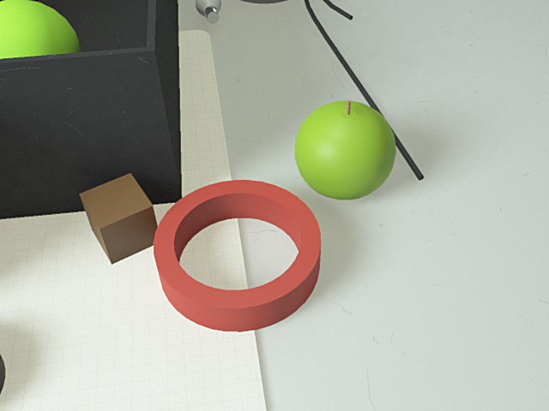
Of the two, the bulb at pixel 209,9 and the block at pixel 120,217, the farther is the bulb.
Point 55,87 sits 34.9 centimetres from the camera.
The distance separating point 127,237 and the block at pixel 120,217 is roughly 1.7 centimetres.
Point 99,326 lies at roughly 35.9 centimetres from the camera.
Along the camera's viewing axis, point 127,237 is 38.2 centimetres out.
